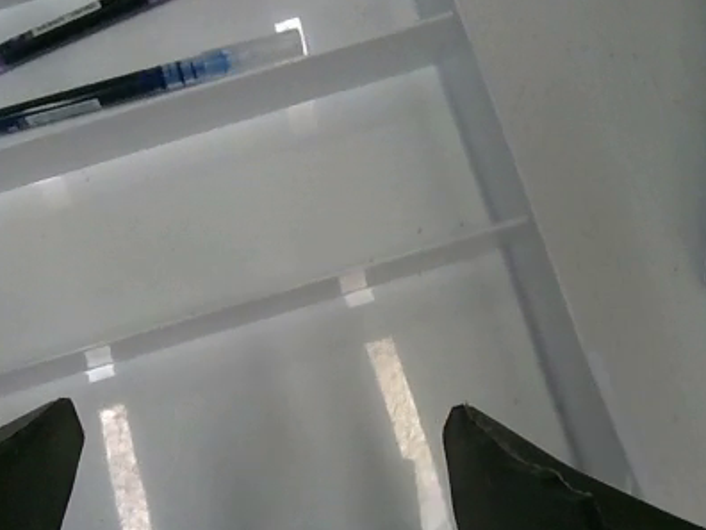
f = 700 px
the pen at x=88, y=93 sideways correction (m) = 0.08 left
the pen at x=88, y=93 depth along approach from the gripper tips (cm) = 17
